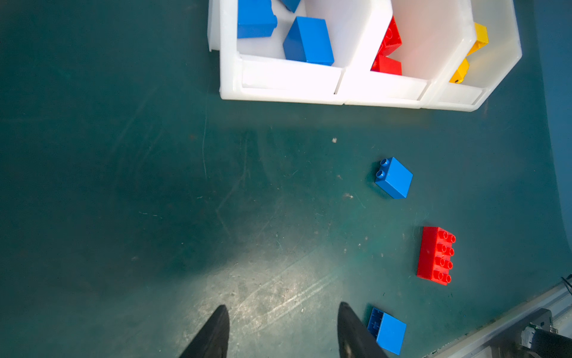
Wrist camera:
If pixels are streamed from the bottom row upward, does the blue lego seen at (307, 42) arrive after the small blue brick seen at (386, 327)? yes
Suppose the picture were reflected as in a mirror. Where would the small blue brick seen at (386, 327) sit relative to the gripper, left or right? left
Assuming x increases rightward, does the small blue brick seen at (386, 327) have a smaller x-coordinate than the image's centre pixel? no
